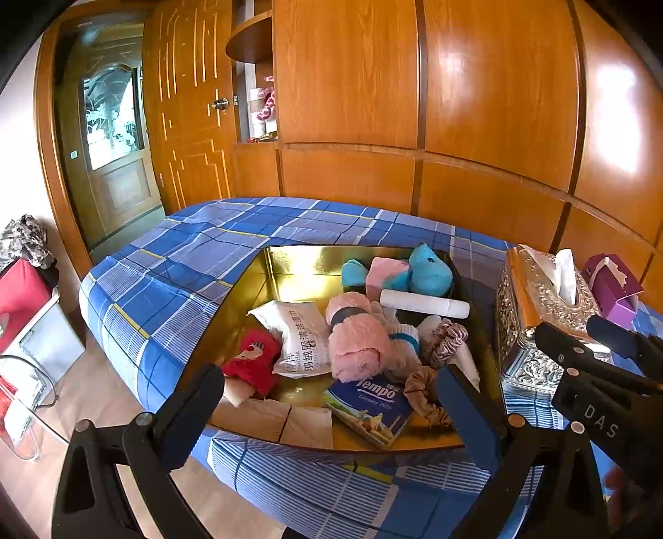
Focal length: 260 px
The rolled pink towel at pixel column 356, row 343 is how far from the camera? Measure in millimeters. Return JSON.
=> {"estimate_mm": 201}
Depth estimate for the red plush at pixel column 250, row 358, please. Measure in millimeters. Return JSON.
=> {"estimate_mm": 217}
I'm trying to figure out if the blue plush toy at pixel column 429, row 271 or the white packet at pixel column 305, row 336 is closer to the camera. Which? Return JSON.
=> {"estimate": "white packet"}
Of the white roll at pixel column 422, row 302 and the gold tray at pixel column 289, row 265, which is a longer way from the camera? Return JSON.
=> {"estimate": "gold tray"}
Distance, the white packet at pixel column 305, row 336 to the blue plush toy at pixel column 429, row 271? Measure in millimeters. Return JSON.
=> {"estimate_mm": 168}
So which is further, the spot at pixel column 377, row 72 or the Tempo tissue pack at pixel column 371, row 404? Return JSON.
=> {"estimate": "spot at pixel column 377, row 72"}
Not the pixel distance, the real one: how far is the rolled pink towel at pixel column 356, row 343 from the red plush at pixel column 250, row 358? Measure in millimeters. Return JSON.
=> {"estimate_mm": 96}
